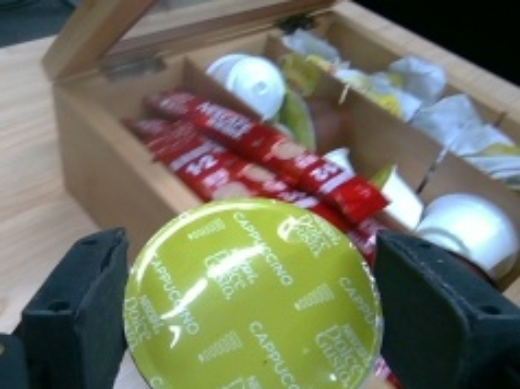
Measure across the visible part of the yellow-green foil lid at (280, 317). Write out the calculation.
Physical span ≈ 4.7 cm
Edge pixels: (125, 317), (381, 317)
Span in pixels = 381 - 125 = 256 px
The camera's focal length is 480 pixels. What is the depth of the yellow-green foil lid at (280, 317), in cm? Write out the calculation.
Depth = focal length * physical span / span in pixels = 480 * 4.7 / 256 = 8.8 cm
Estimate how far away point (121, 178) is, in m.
0.23
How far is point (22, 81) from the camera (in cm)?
37.2
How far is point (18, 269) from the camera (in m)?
0.26
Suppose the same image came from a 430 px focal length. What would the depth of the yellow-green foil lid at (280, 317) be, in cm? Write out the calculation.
Depth = focal length * physical span / span in pixels = 430 * 4.7 / 256 = 7.9 cm
